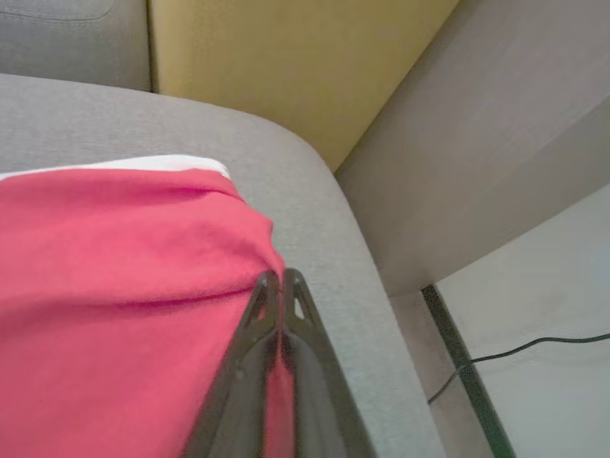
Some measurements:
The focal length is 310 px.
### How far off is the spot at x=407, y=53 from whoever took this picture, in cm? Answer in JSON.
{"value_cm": 40.0}

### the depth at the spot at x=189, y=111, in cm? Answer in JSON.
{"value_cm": 27.4}

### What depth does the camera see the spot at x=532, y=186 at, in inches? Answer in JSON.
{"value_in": 15.7}

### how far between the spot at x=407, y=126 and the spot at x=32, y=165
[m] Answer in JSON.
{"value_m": 0.462}

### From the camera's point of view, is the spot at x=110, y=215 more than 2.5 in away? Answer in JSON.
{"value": true}

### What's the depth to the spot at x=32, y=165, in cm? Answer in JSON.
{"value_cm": 17.2}

